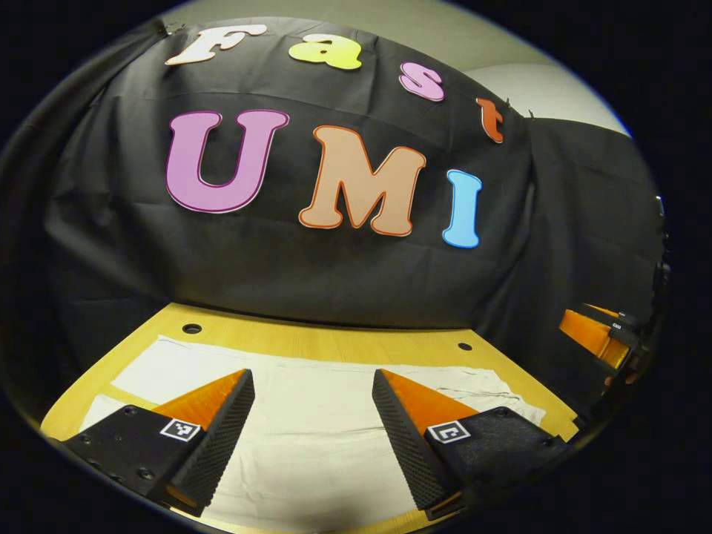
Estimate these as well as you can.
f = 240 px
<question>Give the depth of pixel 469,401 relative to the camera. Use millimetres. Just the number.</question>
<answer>382</answer>
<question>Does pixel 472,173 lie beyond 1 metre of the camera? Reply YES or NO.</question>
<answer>NO</answer>
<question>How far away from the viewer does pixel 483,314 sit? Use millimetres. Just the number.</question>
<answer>790</answer>
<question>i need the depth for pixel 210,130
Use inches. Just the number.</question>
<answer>15.3</answer>
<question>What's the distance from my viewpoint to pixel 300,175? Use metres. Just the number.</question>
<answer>0.486</answer>
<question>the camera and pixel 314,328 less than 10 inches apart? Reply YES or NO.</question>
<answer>NO</answer>
